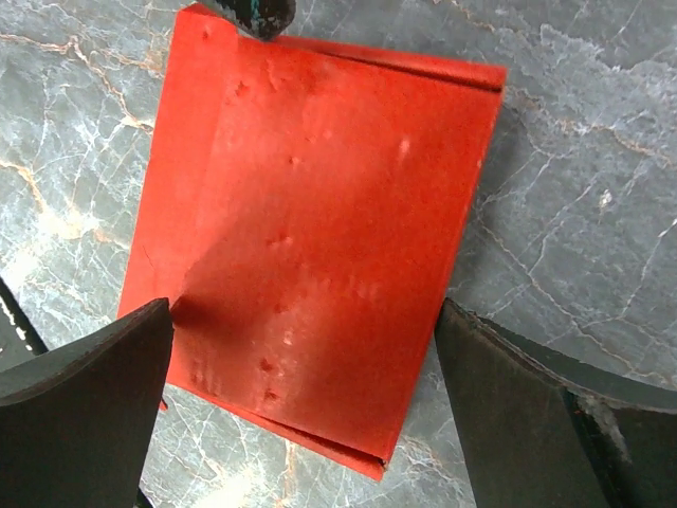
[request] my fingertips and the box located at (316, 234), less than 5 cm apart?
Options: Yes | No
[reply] Yes
